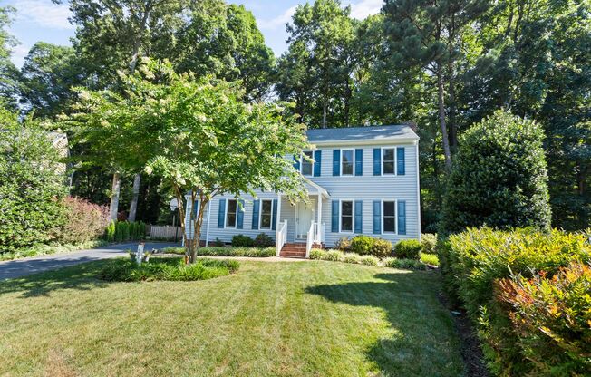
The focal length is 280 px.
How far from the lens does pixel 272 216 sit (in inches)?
589

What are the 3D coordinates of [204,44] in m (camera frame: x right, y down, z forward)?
(-7.50, -11.83, 22.72)

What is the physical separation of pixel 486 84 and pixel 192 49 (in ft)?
76.7

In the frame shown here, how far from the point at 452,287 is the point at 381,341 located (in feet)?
9.00

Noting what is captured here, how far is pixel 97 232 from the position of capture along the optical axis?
15336 mm

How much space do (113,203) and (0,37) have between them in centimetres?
1570

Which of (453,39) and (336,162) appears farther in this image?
(453,39)

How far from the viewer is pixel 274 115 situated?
31.4 ft

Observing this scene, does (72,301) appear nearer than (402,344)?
No

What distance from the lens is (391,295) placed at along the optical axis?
6.13 metres

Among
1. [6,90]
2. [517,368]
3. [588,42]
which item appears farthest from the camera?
[6,90]

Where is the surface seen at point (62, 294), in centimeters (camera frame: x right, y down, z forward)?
(-491, 222, 581)

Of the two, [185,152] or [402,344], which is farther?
[185,152]

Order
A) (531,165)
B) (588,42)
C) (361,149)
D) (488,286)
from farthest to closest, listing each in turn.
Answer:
(588,42)
(361,149)
(531,165)
(488,286)

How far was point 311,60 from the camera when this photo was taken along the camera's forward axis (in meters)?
27.6

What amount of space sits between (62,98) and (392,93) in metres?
29.5

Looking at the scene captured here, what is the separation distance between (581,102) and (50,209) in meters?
30.7

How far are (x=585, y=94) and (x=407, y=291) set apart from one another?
21383mm

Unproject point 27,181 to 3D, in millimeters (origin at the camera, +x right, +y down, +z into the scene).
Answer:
(-10161, -258, 10469)

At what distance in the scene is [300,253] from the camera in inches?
476

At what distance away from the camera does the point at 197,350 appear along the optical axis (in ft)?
11.7

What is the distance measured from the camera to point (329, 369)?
125 inches

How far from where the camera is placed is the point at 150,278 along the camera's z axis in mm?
7117
